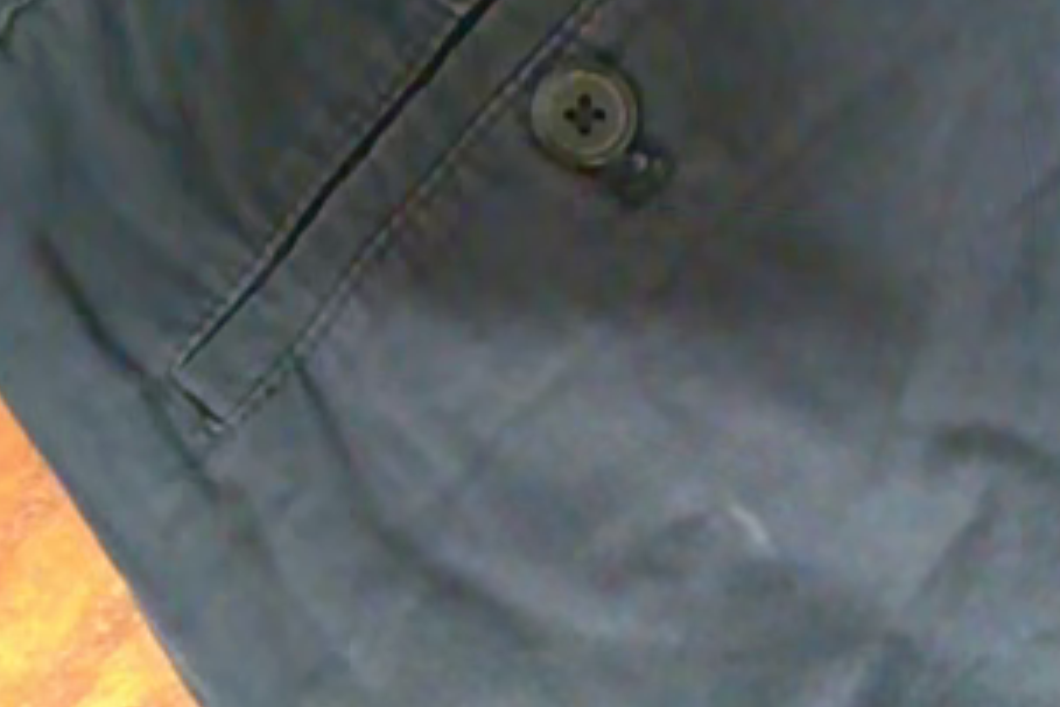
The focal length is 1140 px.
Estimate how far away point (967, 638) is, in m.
0.162
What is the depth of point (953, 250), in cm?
16.0
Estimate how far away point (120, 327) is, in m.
0.174
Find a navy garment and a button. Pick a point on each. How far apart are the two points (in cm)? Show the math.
Navy garment: pixel (687, 491), depth ≈ 16.6 cm
Button: pixel (585, 99), depth ≈ 16.5 cm
Gap across the image ≈ 5.9 cm
Depth gap = 16.6 − 16.5 = 0.1 cm
Straight-line distance = √(gap across the image² + depth gap²) = √(5.9² + 0.1²) = 5.9 cm
